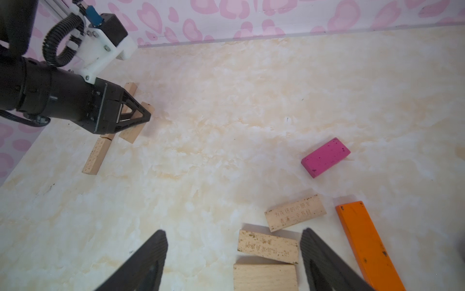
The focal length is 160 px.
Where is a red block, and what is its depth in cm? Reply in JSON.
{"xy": [333, 152], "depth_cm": 23.6}
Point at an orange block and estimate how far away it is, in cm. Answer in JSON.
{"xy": [375, 264], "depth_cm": 17.7}
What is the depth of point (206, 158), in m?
0.298
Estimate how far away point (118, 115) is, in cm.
21.5
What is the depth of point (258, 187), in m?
0.256
